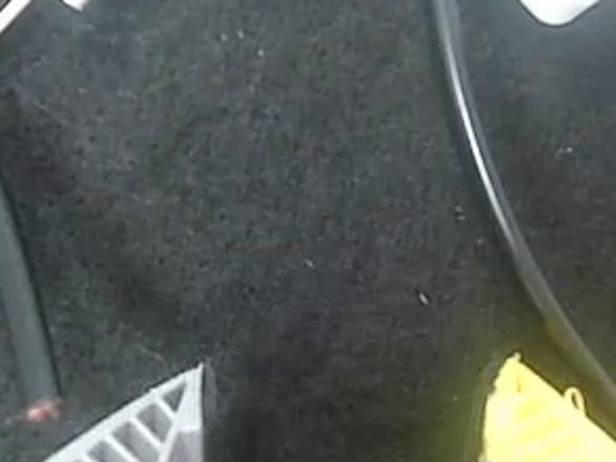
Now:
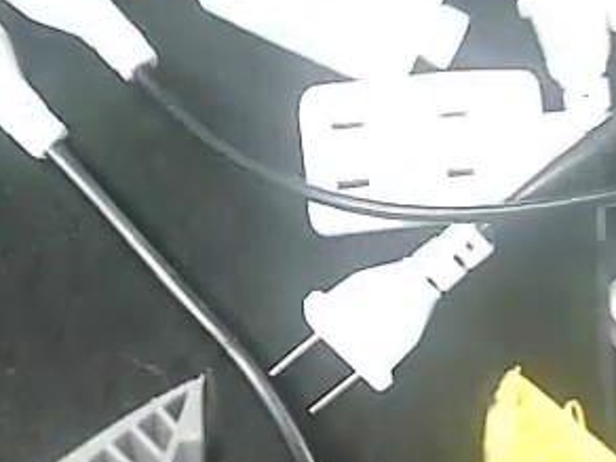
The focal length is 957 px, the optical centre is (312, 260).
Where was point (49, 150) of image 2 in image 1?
out of view
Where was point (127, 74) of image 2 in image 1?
out of view
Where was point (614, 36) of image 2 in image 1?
out of view
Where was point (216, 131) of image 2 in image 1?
out of view
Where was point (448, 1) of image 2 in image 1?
out of view
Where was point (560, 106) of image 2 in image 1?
out of view
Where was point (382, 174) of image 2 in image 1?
out of view
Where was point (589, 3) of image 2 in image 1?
out of view
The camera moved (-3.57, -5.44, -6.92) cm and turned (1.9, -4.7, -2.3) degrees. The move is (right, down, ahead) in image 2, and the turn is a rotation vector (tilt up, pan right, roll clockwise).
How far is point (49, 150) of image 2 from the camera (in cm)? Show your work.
Same point in image 1: out of view, so can't triangulate
Depth ≈ 21.0 cm
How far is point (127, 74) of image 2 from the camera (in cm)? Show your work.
Same point in image 1: out of view, so can't triangulate
Depth ≈ 20.6 cm
